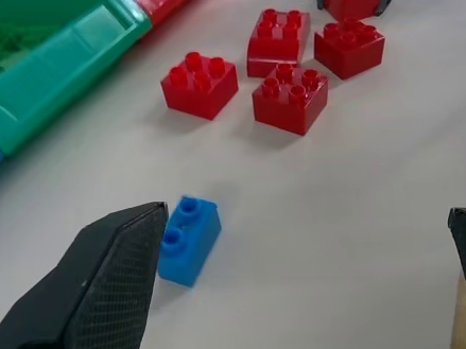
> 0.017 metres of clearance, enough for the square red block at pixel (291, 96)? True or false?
False
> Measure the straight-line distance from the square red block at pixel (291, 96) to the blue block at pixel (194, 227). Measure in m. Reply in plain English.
A straight line from the square red block at pixel (291, 96) to the blue block at pixel (194, 227) would be 0.091 metres long.
